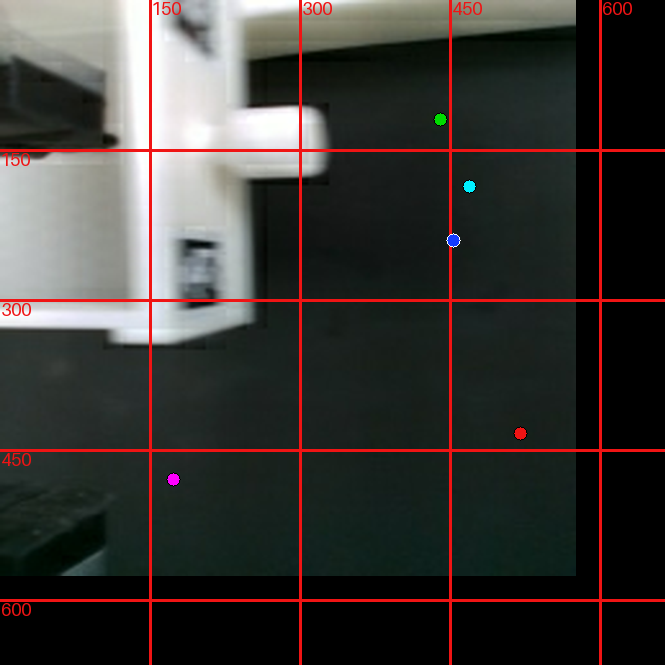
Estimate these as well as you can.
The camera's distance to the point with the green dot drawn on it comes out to seven inches.
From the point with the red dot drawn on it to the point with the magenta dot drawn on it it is four inches.
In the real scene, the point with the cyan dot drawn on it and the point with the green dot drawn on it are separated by one inch, point to point.
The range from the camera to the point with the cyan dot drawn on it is seven inches.
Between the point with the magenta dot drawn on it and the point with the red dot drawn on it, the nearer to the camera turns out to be the point with the red dot drawn on it.
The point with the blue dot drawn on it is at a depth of seven inches.
